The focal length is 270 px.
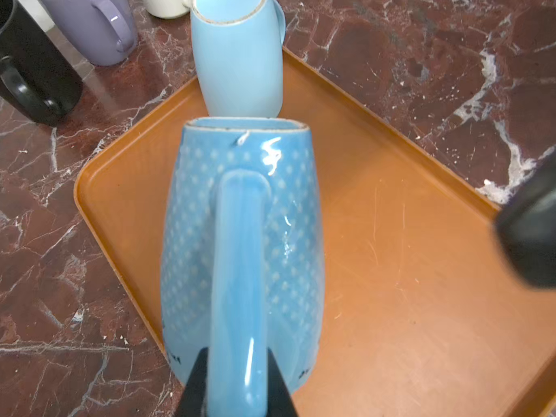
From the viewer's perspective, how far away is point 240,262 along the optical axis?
0.074m

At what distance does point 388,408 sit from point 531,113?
0.278m

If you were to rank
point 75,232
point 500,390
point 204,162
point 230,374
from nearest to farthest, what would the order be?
point 230,374, point 204,162, point 500,390, point 75,232

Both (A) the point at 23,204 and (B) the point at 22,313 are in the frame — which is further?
(A) the point at 23,204

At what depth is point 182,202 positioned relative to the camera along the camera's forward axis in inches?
3.79

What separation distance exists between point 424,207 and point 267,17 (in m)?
0.194

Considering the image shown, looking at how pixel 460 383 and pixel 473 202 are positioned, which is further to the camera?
pixel 473 202

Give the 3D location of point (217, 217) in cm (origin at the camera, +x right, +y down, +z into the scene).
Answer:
(-1.9, 0.2, 8.4)

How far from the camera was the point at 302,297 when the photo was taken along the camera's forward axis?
0.107 meters

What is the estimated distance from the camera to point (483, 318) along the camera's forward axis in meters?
0.228

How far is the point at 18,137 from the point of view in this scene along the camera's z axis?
0.939 feet

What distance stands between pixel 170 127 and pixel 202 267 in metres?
0.235

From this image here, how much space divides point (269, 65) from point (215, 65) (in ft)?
0.148

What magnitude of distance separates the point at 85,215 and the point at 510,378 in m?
0.360

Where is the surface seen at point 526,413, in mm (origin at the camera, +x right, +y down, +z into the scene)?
(159, 125, 204)

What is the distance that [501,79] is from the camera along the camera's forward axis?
30.6 centimetres

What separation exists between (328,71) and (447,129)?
0.129m

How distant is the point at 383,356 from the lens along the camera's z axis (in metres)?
0.217

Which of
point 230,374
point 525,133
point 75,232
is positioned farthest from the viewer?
point 525,133

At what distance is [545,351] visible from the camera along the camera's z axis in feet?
0.727

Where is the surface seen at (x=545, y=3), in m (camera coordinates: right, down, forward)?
(0.279, -0.205, 0.338)

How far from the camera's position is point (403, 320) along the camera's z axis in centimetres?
22.6

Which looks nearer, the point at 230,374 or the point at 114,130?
the point at 230,374
